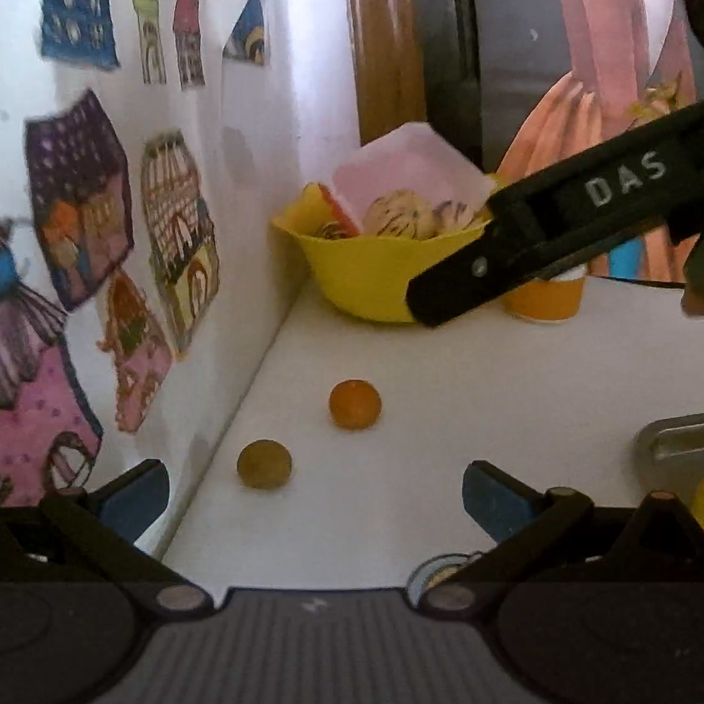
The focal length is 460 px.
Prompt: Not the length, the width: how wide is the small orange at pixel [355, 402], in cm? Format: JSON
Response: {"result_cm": 3.2}

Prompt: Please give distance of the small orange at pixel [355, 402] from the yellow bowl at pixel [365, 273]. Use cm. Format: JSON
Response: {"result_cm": 11.3}

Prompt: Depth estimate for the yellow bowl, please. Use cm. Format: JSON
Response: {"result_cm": 34.4}

